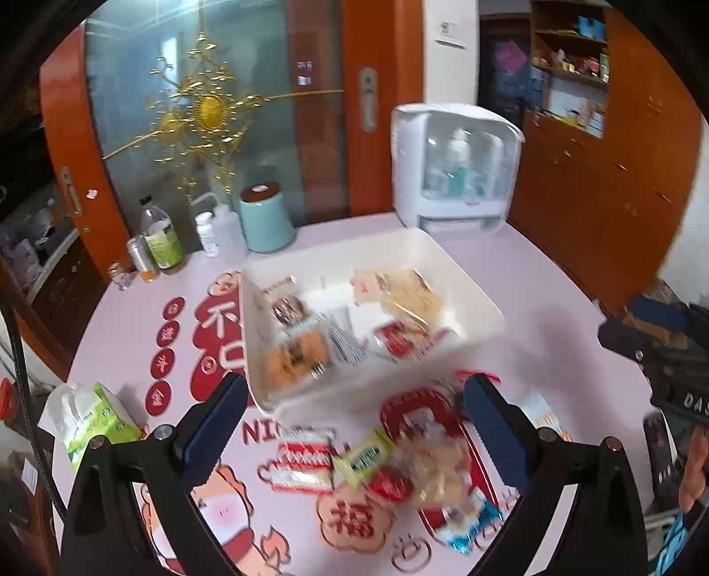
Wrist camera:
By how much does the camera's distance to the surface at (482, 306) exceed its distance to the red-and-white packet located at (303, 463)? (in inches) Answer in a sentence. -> The depth gap between the red-and-white packet located at (303, 463) and the farther surface at (482, 306) is 3.2 in.
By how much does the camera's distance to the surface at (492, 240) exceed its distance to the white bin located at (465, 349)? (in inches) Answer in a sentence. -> The depth gap between the white bin located at (465, 349) and the farther surface at (492, 240) is 11.5 in.
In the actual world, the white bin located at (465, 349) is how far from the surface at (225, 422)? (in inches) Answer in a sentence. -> The straight-line distance between the white bin located at (465, 349) and the surface at (225, 422) is 11.0 in.
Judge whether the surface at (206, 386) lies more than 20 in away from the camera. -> no
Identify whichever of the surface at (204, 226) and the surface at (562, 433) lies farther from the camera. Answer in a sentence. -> Between the surface at (204, 226) and the surface at (562, 433), the more distant from the lens is the surface at (204, 226).
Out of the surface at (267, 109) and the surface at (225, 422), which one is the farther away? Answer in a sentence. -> Depth comparison of the surface at (267, 109) and the surface at (225, 422): the farther is the surface at (267, 109).
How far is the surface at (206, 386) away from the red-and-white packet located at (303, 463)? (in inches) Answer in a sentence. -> A straight line from the surface at (206, 386) to the red-and-white packet located at (303, 463) would be 7.4 in long.
